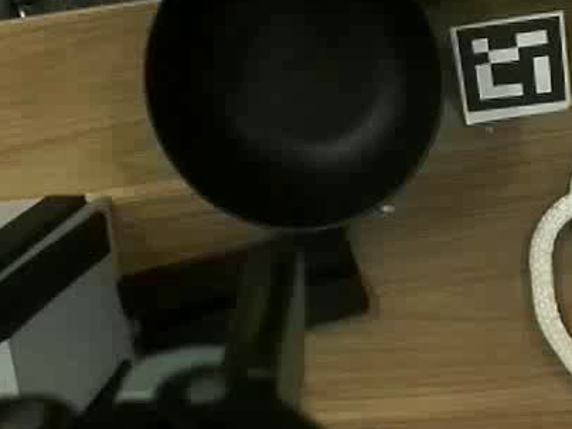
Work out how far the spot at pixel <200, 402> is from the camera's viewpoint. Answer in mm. Approximately 115 mm.
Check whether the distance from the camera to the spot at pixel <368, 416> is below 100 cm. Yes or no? Yes
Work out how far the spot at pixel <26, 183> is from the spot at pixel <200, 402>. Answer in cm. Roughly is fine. Somewhere around 61 cm.
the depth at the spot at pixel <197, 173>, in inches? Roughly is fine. It's about 24 in away.
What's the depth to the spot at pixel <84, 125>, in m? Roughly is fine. 0.68 m, roughly.
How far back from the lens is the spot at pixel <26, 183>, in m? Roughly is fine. I'd say 0.70 m.
